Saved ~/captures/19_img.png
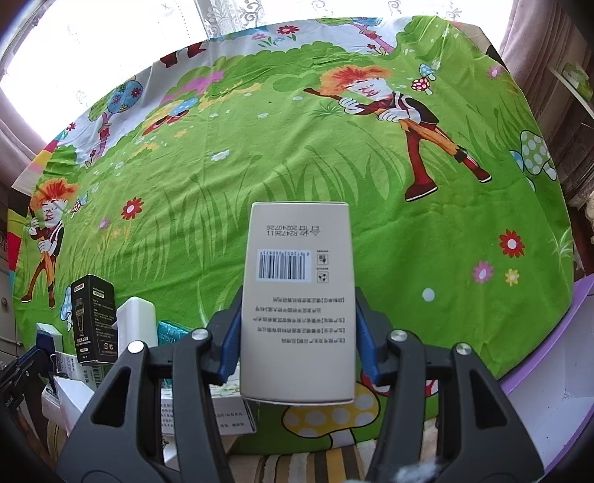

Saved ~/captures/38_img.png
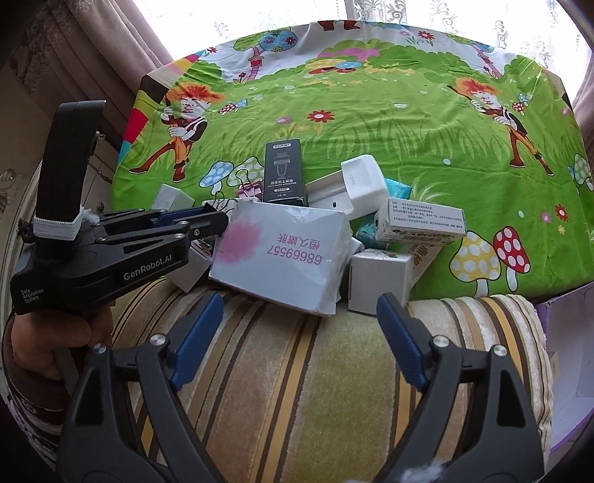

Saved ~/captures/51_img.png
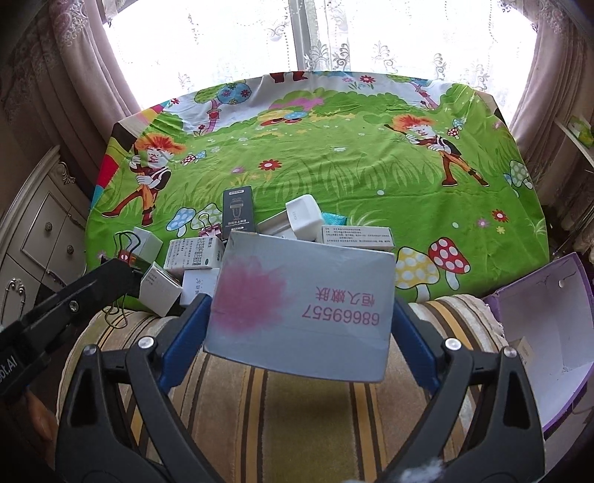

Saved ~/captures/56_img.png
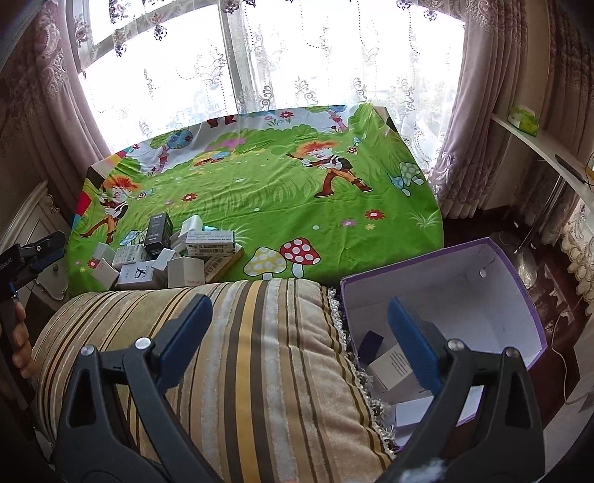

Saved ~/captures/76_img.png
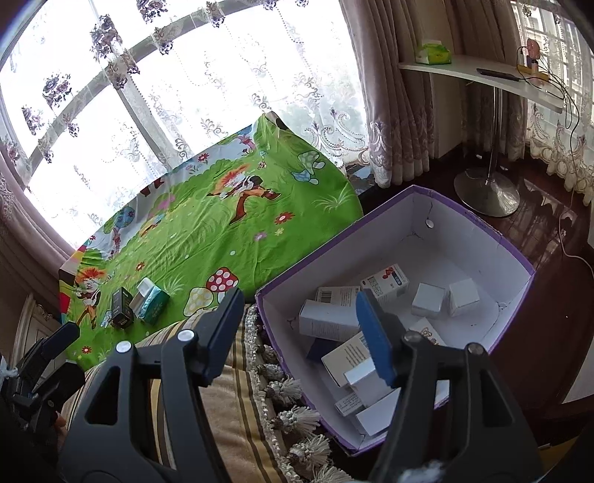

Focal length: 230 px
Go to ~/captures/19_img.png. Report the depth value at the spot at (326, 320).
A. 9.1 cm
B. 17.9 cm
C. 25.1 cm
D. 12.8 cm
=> A.
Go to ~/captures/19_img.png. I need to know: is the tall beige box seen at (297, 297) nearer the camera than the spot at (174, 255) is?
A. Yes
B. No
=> A.
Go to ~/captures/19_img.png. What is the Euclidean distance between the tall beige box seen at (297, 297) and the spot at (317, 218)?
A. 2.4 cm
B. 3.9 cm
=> B.
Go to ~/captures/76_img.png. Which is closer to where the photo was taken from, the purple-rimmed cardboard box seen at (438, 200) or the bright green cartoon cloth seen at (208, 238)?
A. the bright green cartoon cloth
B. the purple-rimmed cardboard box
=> B.
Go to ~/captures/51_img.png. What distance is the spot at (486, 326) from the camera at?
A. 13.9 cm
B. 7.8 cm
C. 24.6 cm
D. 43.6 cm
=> A.
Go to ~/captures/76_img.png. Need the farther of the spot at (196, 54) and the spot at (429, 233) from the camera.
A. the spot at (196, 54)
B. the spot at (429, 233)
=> A.
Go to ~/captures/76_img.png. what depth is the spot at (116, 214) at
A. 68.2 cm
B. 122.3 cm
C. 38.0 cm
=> A.
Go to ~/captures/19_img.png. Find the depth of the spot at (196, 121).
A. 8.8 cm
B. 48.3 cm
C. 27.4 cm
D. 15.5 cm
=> C.
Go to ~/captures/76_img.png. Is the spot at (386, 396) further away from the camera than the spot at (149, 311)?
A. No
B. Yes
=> A.
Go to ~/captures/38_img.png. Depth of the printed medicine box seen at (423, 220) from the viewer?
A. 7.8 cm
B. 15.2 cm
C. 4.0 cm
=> B.
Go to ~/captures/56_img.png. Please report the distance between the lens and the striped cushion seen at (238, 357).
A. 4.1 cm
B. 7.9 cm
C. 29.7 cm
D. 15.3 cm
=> D.
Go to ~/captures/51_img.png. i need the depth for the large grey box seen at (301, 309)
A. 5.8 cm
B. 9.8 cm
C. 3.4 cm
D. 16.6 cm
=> B.
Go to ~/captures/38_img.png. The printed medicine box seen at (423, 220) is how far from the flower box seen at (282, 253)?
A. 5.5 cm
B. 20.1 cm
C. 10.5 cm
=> C.
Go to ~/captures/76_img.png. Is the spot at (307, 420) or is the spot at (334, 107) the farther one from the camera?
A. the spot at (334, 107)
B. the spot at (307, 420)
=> A.
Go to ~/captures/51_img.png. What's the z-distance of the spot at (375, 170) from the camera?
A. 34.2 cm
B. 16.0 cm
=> A.
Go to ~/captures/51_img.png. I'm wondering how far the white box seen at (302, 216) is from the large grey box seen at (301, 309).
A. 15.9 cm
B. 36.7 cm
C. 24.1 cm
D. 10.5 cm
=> A.
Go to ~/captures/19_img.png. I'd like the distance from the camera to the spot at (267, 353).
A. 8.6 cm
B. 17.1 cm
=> A.
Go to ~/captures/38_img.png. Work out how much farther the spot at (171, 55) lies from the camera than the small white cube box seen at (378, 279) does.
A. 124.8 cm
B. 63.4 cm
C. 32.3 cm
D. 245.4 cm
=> C.
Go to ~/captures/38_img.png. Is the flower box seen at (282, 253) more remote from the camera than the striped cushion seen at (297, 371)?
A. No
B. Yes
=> B.
